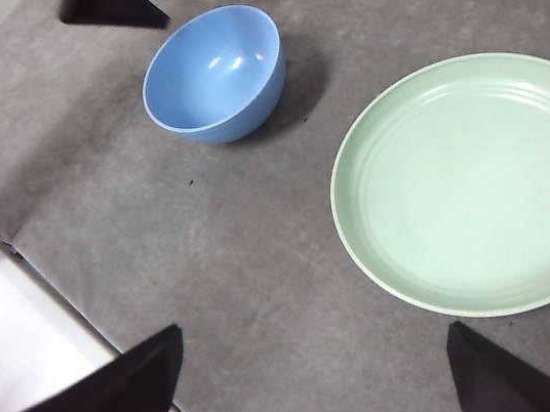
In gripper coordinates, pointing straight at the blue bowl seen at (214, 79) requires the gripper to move up.
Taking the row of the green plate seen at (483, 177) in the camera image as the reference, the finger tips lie below it.
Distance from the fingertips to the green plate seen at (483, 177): 25.5 cm.
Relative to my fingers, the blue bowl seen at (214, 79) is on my left.
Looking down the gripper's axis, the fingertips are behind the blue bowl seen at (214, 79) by 39.2 cm.
